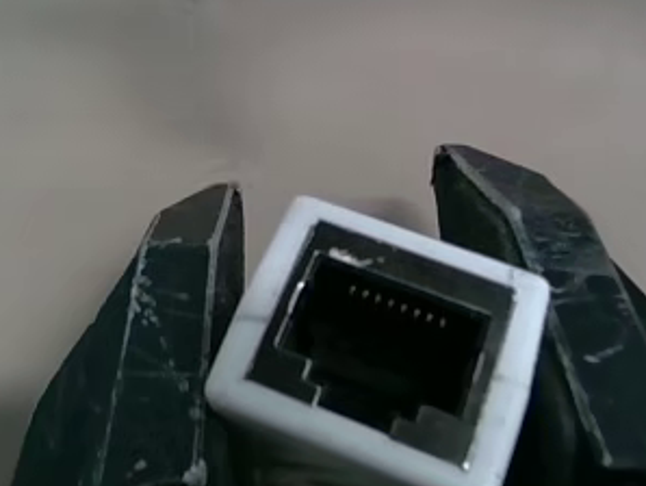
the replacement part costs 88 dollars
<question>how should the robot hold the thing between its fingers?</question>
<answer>firmly by its outer sides</answer>
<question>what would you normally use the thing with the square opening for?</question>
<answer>plugging in a network cable</answer>
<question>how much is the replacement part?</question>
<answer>the replacement part costs 88 dollars.</answer>
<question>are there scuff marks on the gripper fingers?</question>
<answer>yes, quite a few</answer>
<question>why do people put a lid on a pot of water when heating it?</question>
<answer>a lid traps the heat so the water boils faster.</answer>
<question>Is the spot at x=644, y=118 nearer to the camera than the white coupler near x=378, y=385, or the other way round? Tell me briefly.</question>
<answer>Looks like the white coupler near x=378, y=385.</answer>
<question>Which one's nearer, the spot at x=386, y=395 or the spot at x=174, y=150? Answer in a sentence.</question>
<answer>The spot at x=386, y=395 is nearer the lens.</answer>
